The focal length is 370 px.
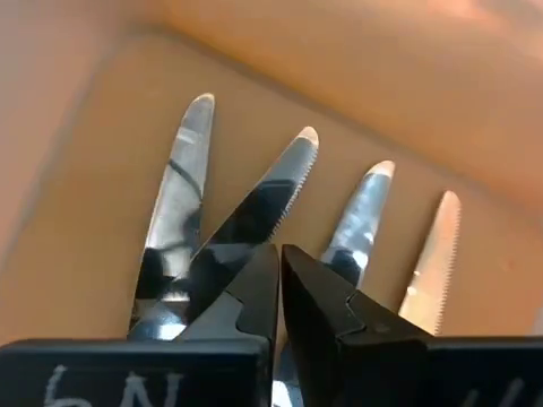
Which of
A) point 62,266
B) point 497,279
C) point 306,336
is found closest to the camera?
point 306,336

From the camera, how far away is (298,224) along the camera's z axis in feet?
0.376

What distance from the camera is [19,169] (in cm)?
10.2

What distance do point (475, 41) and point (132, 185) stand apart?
11.7cm

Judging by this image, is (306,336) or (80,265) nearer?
(306,336)

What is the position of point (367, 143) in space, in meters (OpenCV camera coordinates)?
(0.031, -0.020, 0.122)

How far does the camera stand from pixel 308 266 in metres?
0.090

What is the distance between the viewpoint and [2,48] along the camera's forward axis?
0.336 ft

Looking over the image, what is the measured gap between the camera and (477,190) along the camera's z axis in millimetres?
128

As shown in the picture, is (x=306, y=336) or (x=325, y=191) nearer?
(x=306, y=336)

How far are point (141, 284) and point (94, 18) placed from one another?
0.266 ft

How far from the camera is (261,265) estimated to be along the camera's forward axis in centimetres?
8.9

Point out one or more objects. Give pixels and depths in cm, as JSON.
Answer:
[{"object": "orange tray", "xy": [26, 147], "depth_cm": 10.3}]

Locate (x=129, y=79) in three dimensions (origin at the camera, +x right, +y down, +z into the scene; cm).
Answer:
(-4.4, -3.8, 11.0)

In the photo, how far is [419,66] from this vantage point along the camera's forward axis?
0.120 metres

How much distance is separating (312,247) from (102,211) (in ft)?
0.211

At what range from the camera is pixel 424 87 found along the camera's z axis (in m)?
0.121

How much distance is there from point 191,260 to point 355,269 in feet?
0.165
